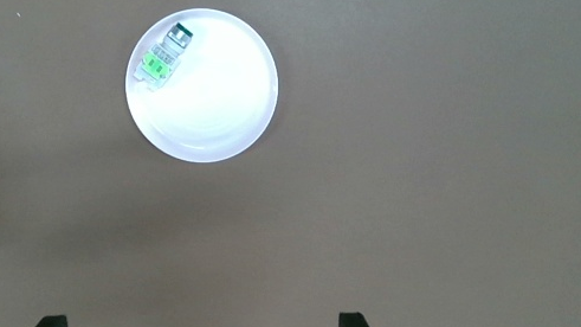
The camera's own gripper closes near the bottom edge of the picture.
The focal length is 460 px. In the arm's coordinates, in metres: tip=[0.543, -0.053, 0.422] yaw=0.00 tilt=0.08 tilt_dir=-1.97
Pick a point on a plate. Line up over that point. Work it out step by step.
Plate: at (212, 109)
Going straight down, the gripper lands at: (232, 140)
Gap right in the image ≈ -0.025 m
Gap up in the image ≈ 0.038 m
Image right, in the arm's axes = (cos(yaw), sin(yaw)) = (cos(0.00), sin(0.00)) = (1.000, 0.000)
Image up, in the arm's axes = (-sin(yaw), cos(yaw)) = (0.000, 1.000)
Move = gap right · image right + gap up · image up = -0.025 · (1.000, 0.000) + 0.038 · (0.000, 1.000) = (-0.025, 0.038) m
Goal = tip + move = (0.543, -0.053) + (-0.025, 0.038) = (0.518, -0.015) m
Length of the move = √((-0.025)² + 0.038²) = 0.045 m
Lined up already (within 0.02 m)? 0.045 ≥ 0.02, so no
